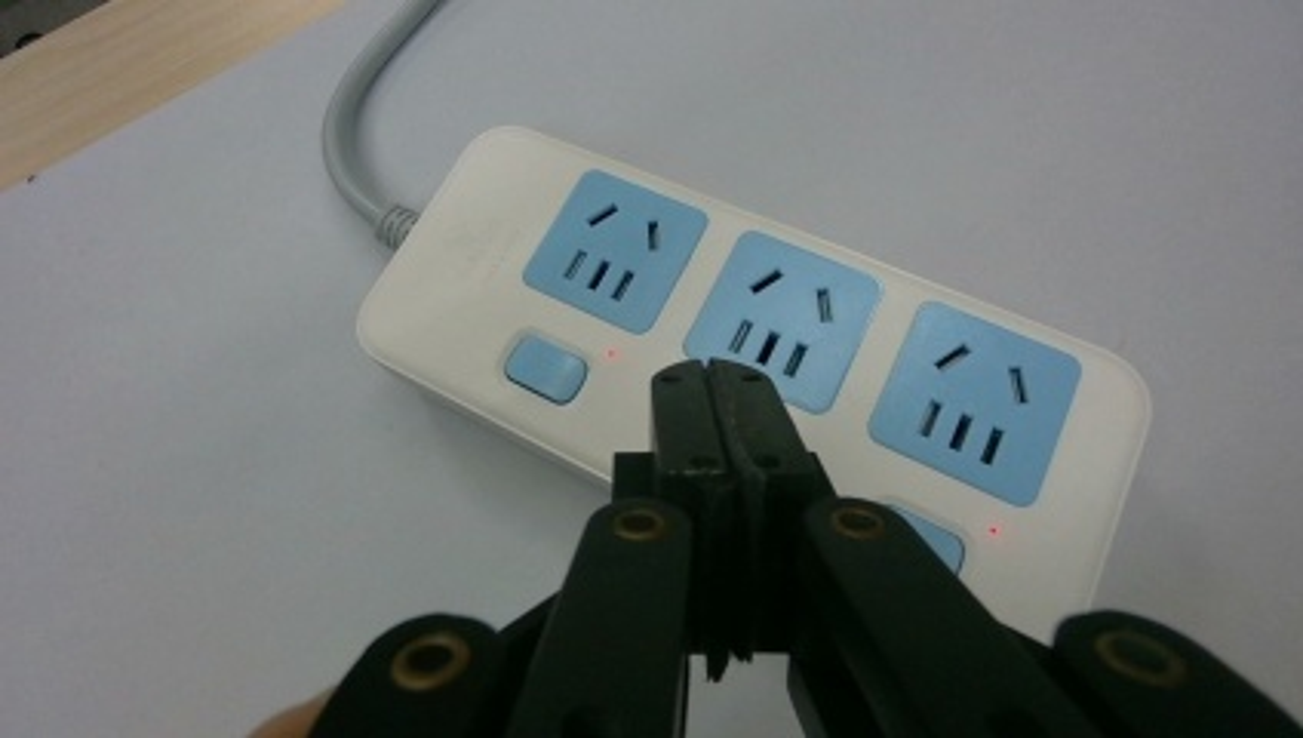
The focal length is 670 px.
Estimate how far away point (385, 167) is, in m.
0.207
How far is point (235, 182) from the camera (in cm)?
21.2
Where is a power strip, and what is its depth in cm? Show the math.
Pixel: (576, 275)
Edges: (408, 243), (1116, 515)
Size in the image = √((1116 − 408)² + (515 − 243)²) = 758 px
Actual size ≈ 16.3 cm
Distance = focal length × actual size / size in the image = 670 × 16.3 / 758 = 14.4 cm
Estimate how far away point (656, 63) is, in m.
0.210
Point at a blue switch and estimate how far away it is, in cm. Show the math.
Pixel: (545, 367)
Edges: (511, 352), (580, 386)
Size in the image = √((580 − 511)² + (386 − 352)²) = 77 px
Actual size ≈ 1.8 cm
Distance = focal length × actual size / size in the image = 670 × 1.8 / 77 = 15.7 cm
